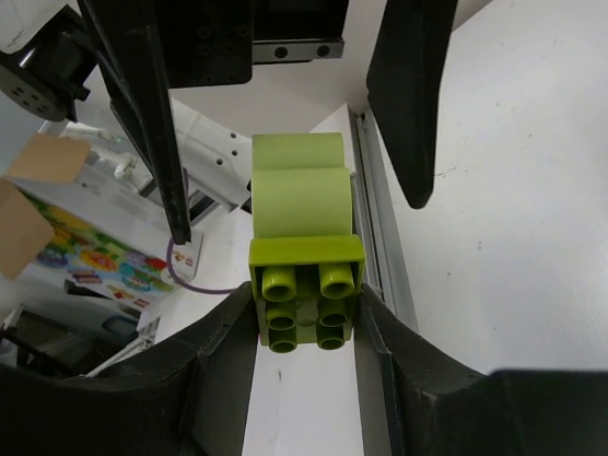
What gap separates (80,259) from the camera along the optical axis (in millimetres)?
801

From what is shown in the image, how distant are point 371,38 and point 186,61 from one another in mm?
571

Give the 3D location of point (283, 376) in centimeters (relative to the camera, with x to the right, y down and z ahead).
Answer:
(-2.4, 17.8, 51.1)

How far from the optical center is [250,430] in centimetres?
50.4

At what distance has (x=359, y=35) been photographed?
676 mm

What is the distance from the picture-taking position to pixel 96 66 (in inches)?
16.87

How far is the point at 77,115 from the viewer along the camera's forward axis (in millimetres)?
434

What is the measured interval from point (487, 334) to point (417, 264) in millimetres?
117

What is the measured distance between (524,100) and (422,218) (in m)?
0.172

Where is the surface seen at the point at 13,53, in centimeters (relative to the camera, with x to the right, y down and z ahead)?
(-25.5, -15.4, 38.9)

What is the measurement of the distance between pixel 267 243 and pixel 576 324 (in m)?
0.291

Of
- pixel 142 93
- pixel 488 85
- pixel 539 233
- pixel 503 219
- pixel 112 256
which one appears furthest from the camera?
pixel 112 256

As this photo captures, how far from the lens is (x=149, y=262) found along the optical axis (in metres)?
0.811

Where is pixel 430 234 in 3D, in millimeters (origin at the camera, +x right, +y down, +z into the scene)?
(139, 7, 464)

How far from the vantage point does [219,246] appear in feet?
2.775

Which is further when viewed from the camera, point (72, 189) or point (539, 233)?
point (72, 189)

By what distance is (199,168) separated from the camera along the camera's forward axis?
0.470 metres

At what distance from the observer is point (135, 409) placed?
52 mm

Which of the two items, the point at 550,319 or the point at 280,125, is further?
the point at 280,125

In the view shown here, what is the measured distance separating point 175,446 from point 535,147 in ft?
1.484

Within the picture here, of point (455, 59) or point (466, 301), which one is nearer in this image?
point (466, 301)

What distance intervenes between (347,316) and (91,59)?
416 millimetres

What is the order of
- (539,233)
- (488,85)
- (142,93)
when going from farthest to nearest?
(488,85) → (539,233) → (142,93)
